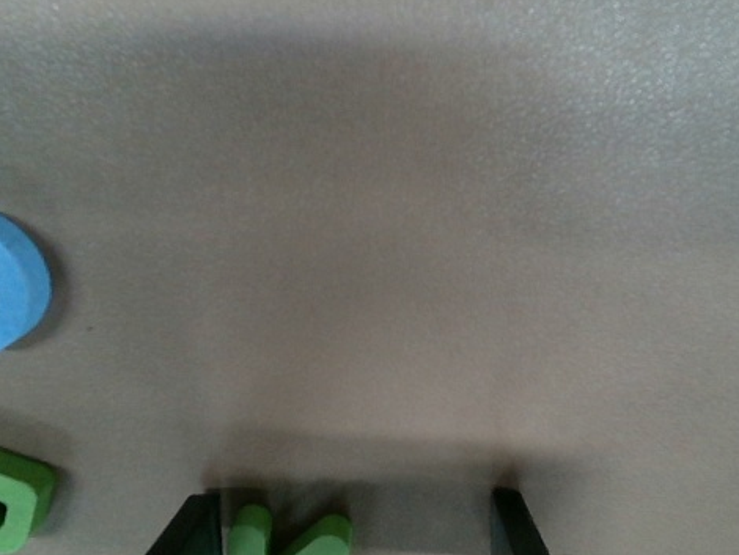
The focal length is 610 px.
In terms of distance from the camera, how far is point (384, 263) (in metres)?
0.13

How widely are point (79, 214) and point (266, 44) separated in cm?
5.4

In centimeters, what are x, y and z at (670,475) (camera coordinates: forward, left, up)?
(13.9, -7.1, -4.7)

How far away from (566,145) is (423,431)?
70mm

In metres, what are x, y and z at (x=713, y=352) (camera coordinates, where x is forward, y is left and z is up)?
(0.129, -0.075, -0.017)

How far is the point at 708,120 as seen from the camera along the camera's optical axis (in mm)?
116

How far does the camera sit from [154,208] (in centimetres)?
13.0

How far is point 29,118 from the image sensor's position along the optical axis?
0.415ft

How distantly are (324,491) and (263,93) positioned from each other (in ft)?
0.30

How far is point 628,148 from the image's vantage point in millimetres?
119

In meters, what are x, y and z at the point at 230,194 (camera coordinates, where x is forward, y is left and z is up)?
(0.128, 0.029, 0.017)

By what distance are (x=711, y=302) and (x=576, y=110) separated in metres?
0.05

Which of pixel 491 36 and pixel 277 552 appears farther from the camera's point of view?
pixel 277 552

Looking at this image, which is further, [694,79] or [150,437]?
[150,437]

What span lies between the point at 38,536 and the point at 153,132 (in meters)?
0.11

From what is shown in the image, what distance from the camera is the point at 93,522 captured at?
154mm

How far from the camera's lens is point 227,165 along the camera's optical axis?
12.6cm

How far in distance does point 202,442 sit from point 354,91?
0.288ft

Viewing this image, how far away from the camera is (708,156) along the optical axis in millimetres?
118

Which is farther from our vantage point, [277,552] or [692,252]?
[277,552]

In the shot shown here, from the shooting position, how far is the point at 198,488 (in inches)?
5.87
